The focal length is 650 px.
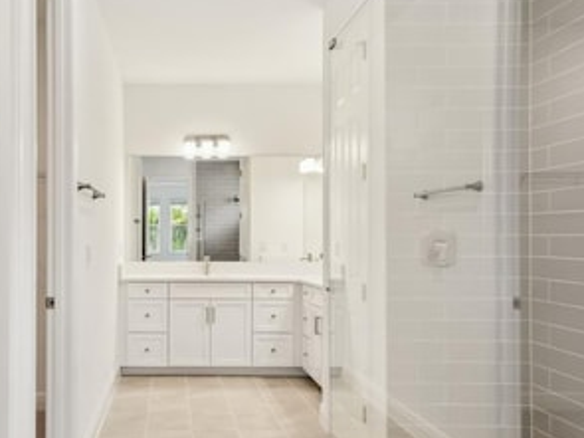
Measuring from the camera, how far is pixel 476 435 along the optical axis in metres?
2.25

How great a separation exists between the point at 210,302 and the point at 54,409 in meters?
2.86

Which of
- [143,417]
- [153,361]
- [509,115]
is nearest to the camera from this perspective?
[509,115]

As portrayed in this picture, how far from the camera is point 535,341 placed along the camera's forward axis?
2089mm

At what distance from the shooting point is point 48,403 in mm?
2644

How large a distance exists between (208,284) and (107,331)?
4.10ft

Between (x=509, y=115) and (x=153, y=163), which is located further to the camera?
(x=153, y=163)

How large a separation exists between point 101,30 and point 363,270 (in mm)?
2436

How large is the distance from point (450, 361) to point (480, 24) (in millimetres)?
1112

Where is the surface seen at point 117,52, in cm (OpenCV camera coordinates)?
(-136, -130, 496)

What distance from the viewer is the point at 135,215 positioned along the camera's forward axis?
5.88 m

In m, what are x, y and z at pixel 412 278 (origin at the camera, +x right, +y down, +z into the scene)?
(0.42, 0.22, 2.52)

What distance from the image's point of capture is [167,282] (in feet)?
17.8

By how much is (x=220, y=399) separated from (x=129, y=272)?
157 cm

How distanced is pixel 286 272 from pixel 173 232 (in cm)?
108

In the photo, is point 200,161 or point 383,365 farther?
point 200,161

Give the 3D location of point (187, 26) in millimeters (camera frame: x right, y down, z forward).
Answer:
(-729, -1321, 4446)

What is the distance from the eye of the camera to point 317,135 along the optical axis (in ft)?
20.4

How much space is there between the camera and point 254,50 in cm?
509

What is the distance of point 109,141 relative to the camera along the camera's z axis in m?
4.63

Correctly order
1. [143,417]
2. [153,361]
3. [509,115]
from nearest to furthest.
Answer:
1. [509,115]
2. [143,417]
3. [153,361]

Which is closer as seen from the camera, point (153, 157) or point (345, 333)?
point (345, 333)

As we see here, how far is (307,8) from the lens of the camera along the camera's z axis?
166 inches
